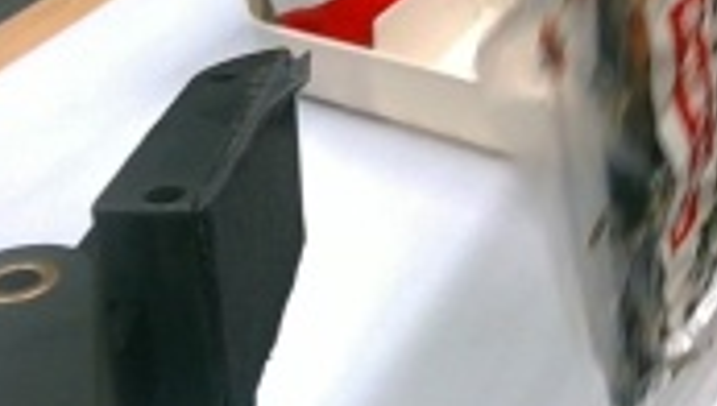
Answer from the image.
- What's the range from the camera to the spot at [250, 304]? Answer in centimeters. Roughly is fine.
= 9
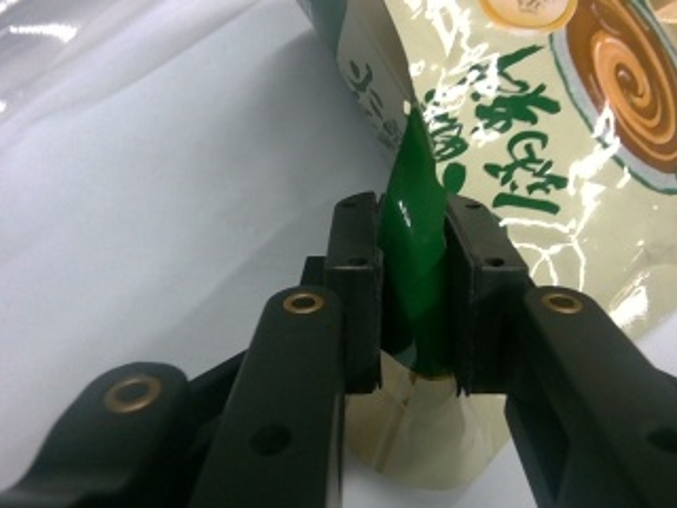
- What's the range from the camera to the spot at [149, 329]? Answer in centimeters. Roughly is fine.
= 10
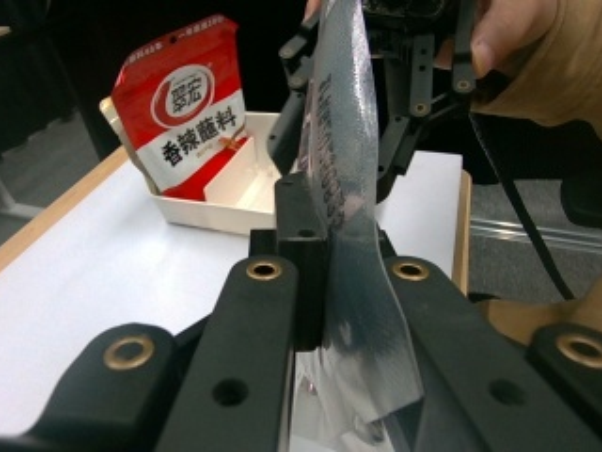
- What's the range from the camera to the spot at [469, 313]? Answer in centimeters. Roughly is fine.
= 7
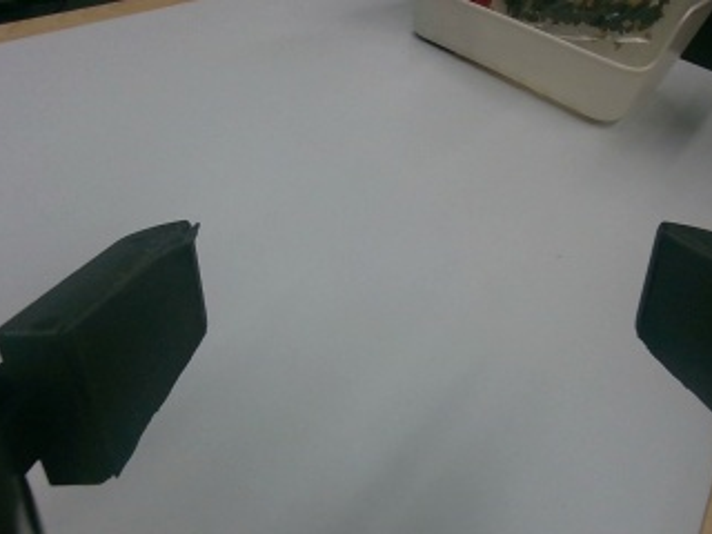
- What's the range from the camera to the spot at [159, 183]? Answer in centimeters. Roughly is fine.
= 28
